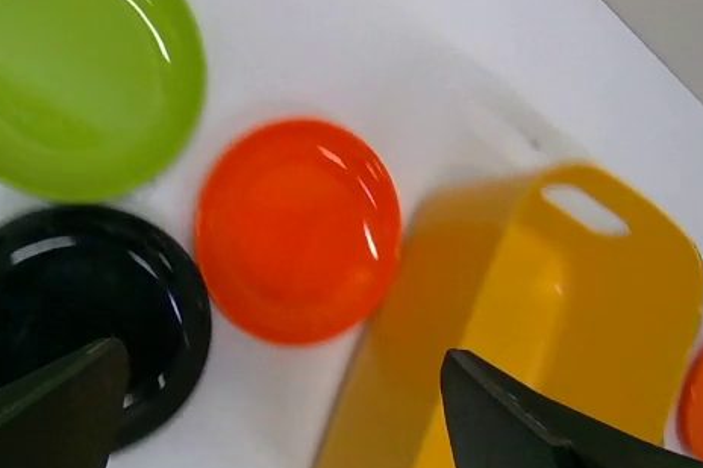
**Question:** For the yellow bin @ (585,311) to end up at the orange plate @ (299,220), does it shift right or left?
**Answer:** left

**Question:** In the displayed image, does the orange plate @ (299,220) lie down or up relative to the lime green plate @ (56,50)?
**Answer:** down

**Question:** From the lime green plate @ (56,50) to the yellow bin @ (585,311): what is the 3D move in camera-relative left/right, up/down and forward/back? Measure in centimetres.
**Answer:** 37.8 to the right; 15.0 down; 18.3 forward

